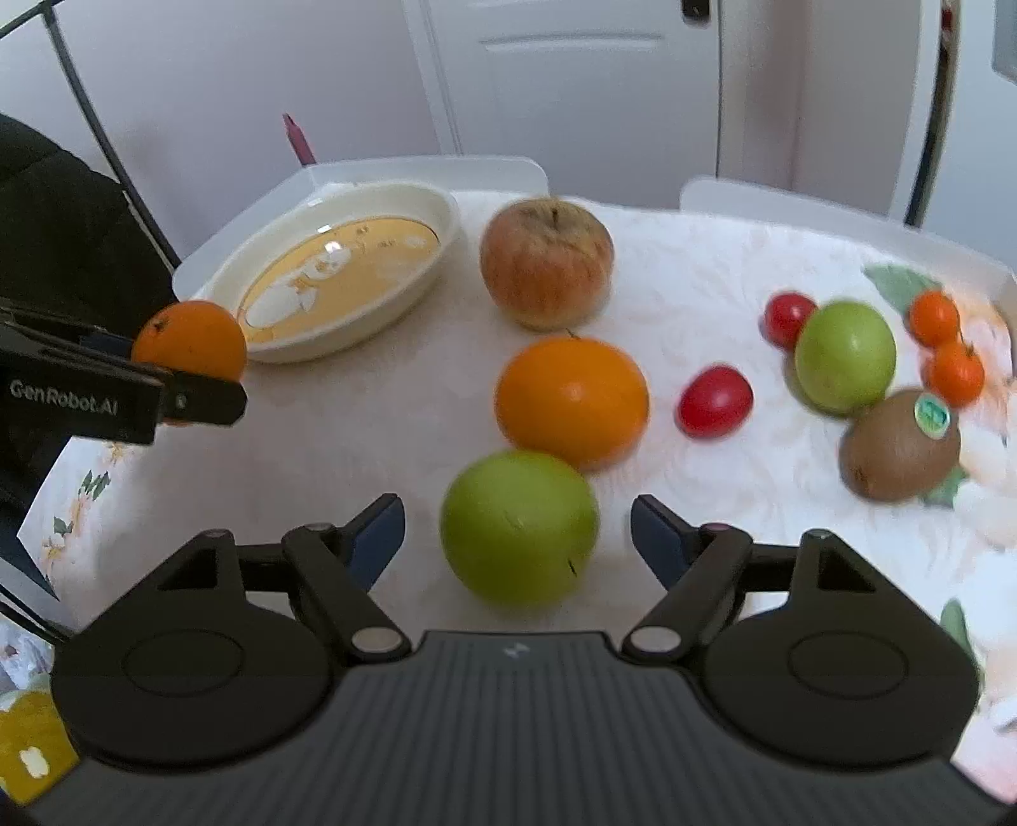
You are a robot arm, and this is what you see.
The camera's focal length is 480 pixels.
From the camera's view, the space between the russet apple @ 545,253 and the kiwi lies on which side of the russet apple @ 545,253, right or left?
Right
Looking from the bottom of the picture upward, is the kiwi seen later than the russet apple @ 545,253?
No
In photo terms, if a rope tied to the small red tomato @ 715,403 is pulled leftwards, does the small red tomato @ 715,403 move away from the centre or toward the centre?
Toward the centre
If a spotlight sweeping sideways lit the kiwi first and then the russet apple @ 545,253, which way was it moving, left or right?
Left
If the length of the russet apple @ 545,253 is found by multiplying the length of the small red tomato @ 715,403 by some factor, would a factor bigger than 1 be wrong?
No
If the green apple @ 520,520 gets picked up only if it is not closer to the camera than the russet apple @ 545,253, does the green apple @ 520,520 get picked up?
No
